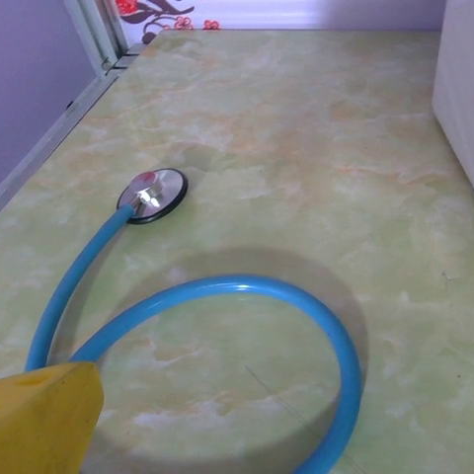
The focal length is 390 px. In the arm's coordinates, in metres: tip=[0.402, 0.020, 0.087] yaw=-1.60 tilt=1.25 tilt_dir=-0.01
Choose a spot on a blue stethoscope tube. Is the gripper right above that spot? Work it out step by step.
Blue stethoscope tube: at (269, 289)
Spot straight below the gripper: (301, 441)
Error right in the image ≈ -0.015 m
Error up in the image ≈ 0.066 m
Image right, in the arm's axes = (cos(yaw), sin(yaw)) = (cos(-1.60), sin(-1.60)) = (-0.029, -1.000)
Image up, in the arm's axes = (-sin(yaw), cos(yaw)) = (1.000, -0.029)
Move = error right × image right + error up × image up = -0.015 × (-0.029, -1.000) + 0.066 × (1.000, -0.029) = (0.066, 0.013) m
Goal = tip + move = (0.402, 0.020) + (0.066, 0.013) = (0.468, 0.033) m
Length of the move = √(0.066² + 0.013²) = 0.067 m
Lined up (within 0.02 m)? 0.067 ≥ 0.02, so no
